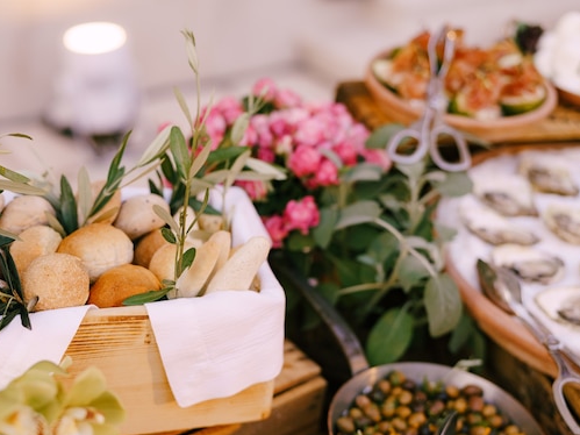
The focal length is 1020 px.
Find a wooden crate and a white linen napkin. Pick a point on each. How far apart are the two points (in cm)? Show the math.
Wooden crate: pixel (149, 377), depth ≈ 91.2 cm
White linen napkin: pixel (180, 335), depth ≈ 88.5 cm
Difference across the image ≈ 4.9 cm
Depth difference = 91.2 − 88.5 = 2.7 cm
Straight-line distance = √(difference across the image² + depth difference²) = √(4.9² + 2.7²) = 5.6 cm
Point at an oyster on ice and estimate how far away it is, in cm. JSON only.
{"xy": [493, 225], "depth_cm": 119.0}
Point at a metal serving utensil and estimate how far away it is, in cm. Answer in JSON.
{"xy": [432, 115], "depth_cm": 120.4}
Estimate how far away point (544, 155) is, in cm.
132.2
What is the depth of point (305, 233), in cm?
113.0
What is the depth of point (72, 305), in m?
0.881
